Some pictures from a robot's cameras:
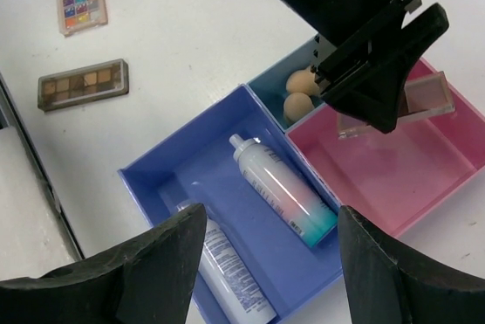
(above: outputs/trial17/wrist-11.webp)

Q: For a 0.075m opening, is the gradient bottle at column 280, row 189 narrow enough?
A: yes
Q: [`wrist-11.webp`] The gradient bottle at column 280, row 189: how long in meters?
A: 0.155m.
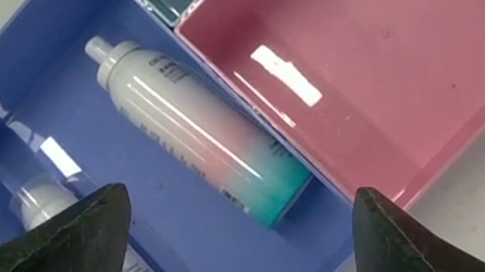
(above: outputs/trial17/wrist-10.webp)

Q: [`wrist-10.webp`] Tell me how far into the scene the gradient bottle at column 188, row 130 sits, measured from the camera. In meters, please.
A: 0.328m from the camera.
